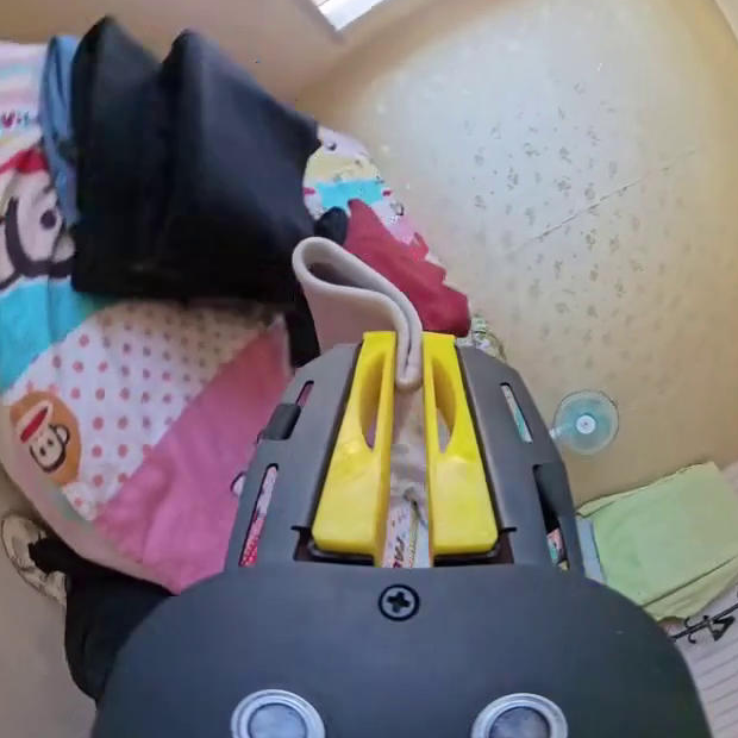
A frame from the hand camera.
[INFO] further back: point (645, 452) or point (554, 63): point (645, 452)
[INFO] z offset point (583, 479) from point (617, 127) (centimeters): 89
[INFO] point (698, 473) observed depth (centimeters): 149
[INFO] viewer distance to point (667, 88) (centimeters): 73
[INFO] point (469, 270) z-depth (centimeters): 146
